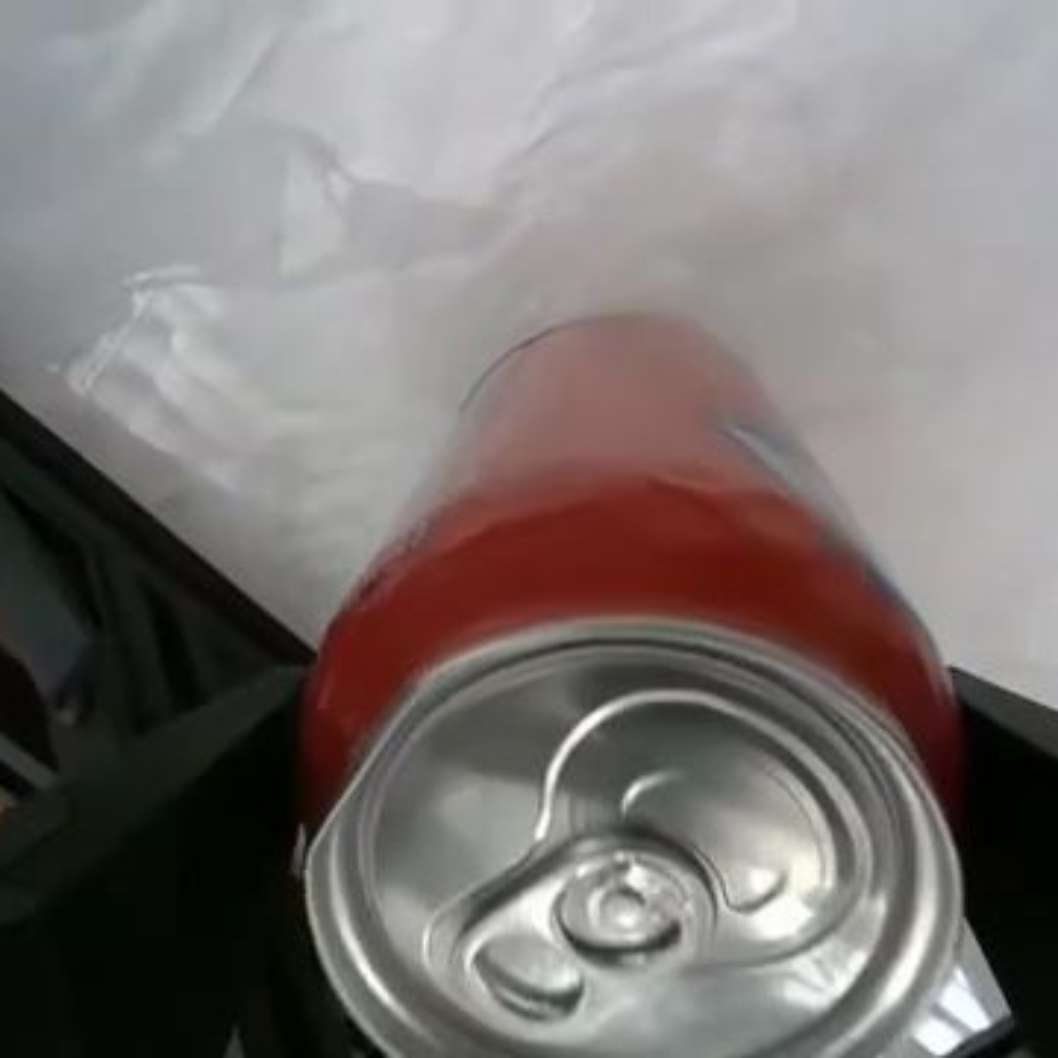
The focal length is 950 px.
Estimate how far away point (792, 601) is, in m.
0.075
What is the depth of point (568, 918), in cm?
7.7
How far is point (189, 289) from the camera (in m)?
0.189
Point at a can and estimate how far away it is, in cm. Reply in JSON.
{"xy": [633, 739], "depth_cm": 7.3}
